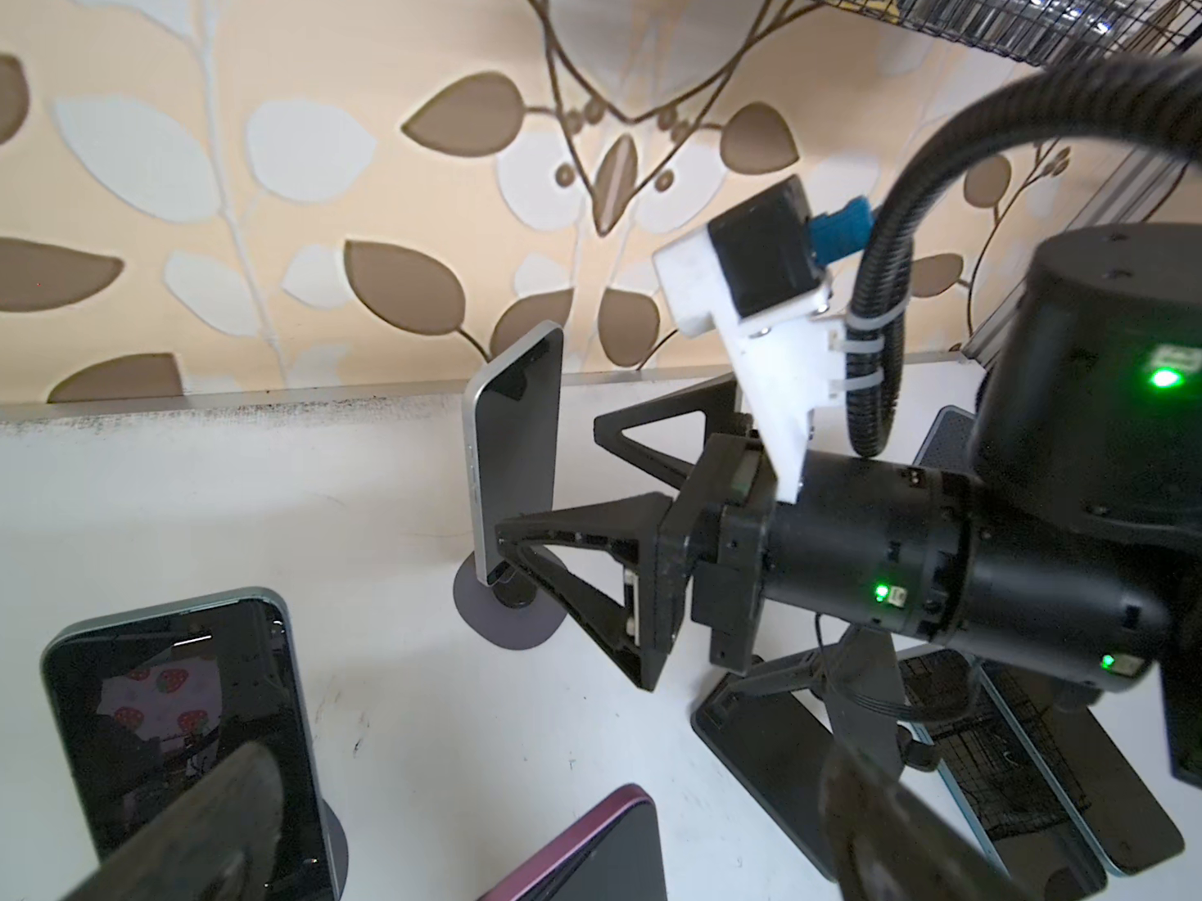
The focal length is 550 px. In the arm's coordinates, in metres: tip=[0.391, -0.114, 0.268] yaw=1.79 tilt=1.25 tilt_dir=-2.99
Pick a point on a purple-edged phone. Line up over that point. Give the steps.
Purple-edged phone: at (580, 899)
Going straight down, the gripper lands at: (488, 892)
Offset right in the picture: about 0.031 m
Offset up in the picture: about 0.001 m
Picture right, in the arm's axes = (cos(yaw), sin(yaw)) = (cos(1.79), sin(1.79)) = (-0.217, 0.976)
Picture up, in the arm's axes = (-sin(yaw), cos(yaw)) = (-0.976, -0.217)
Move = offset right * picture right + offset up * picture up = 0.031 * (-0.217, 0.976) + 0.001 * (-0.976, -0.217) = (-0.008, 0.030) m
New position = tip + move = (0.391, -0.114) + (-0.008, 0.030) = (0.383, -0.084) m
Distance to move = sqrt((-0.008)^2 + 0.030^2) = 0.031 m
Lined up before moving (within 0.02 m)? 0.031 >= 0.02, so no
